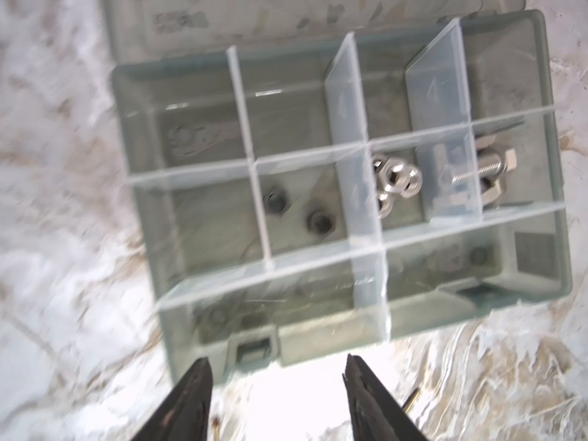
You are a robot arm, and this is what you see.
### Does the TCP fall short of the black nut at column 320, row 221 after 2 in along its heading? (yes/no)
yes

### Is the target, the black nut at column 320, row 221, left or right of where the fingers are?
right

